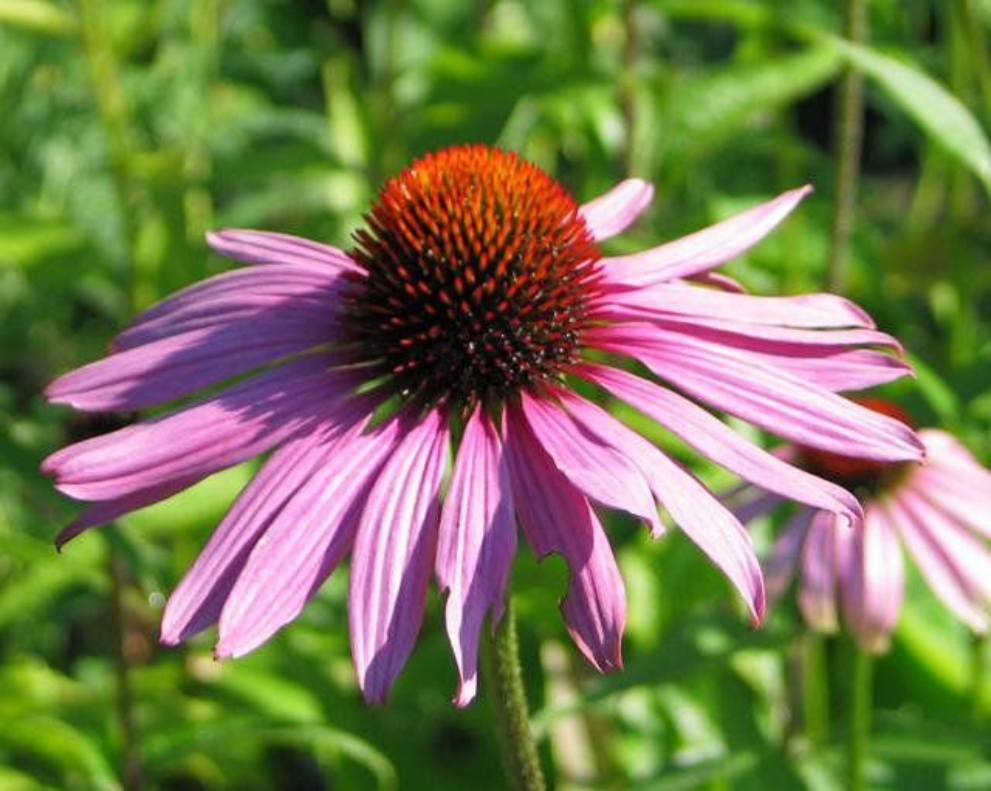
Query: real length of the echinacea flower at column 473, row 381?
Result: 0.106 m
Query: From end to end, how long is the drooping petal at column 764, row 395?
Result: 0.042 m
